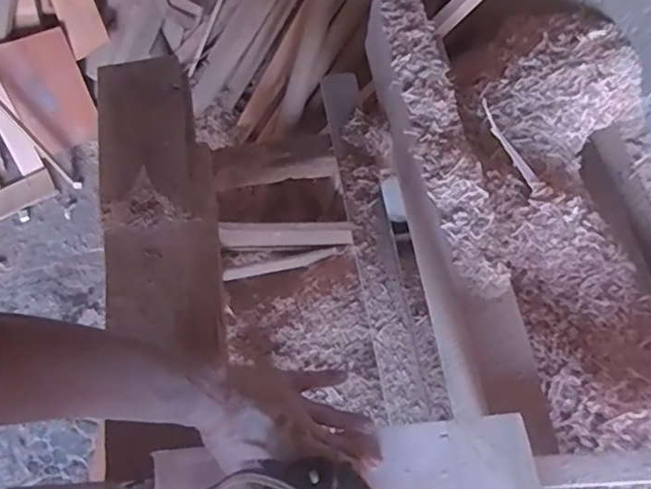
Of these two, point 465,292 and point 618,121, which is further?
point 618,121

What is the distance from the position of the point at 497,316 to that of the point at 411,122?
0.27 meters

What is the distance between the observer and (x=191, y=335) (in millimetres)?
619

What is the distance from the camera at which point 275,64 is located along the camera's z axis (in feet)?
4.57

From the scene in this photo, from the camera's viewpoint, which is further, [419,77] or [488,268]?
[419,77]

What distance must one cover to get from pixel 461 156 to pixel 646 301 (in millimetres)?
270

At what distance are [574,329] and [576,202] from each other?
0.523ft

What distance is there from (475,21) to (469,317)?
68.6 cm

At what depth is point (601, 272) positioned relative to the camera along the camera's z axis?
0.72m

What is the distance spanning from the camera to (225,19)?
1.53 meters

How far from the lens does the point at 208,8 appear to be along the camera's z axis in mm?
1516

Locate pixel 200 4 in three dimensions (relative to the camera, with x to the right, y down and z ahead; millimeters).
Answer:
(-328, -625, 1507)

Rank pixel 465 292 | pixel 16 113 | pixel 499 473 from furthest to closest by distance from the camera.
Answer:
pixel 16 113
pixel 465 292
pixel 499 473

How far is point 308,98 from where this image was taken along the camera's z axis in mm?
1333

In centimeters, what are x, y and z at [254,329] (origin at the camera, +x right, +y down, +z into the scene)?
(-15.7, 18.7, 126.2)

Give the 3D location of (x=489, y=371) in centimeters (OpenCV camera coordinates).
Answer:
(17.6, 13.8, 64.9)

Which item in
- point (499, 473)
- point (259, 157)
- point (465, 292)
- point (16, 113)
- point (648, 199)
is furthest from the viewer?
point (16, 113)

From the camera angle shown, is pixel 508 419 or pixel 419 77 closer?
pixel 508 419

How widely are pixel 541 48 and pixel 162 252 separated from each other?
60.4 cm

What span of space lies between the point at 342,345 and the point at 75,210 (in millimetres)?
780

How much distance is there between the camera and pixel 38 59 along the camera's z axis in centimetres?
138.2

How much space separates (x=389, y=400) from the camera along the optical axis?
2.403 feet

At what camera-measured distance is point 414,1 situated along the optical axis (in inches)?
33.88
